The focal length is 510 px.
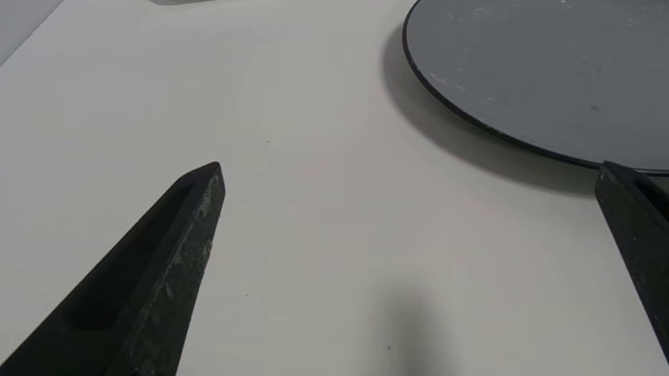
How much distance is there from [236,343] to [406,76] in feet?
0.629

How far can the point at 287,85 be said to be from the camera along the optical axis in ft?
1.030

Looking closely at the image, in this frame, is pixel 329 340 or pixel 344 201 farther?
pixel 344 201

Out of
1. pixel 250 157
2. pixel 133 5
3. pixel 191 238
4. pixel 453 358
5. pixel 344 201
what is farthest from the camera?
pixel 133 5

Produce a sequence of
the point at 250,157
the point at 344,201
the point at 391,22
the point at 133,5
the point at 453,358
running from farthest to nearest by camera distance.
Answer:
the point at 133,5
the point at 391,22
the point at 250,157
the point at 344,201
the point at 453,358

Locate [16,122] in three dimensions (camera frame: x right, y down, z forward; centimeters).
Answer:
(-18.3, -3.8, 30.2)

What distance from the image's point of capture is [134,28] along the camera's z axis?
37.2cm

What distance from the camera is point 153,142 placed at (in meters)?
0.284

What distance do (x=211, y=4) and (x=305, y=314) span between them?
27.7 cm

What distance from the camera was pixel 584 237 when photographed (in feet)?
0.730

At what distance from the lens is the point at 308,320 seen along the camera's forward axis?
20.5cm

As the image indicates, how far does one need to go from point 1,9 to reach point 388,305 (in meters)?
0.320

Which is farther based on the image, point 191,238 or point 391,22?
point 391,22

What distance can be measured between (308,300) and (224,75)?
0.173m

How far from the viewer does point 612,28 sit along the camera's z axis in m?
0.329

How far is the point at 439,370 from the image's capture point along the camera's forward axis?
0.612 feet

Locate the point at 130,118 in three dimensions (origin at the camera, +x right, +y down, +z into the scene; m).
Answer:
(-0.117, -0.040, 0.299)

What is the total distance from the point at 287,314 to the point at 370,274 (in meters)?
0.038

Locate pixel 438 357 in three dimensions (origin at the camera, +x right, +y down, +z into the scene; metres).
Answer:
(0.039, 0.064, 0.190)

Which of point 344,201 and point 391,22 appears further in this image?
point 391,22

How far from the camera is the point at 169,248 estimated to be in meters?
0.091

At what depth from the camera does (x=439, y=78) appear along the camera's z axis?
0.288 meters

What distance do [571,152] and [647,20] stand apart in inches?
6.18
